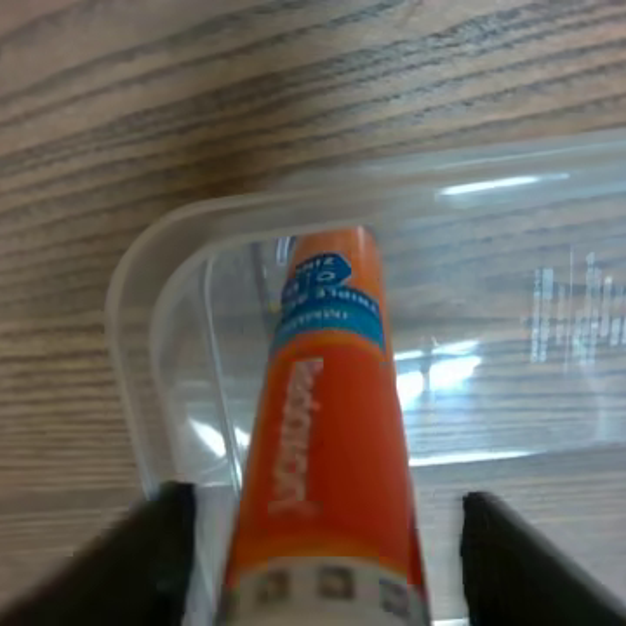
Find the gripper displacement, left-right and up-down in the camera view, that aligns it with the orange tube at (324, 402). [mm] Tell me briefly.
I'd say 1 millimeter right and 20 millimeters up.
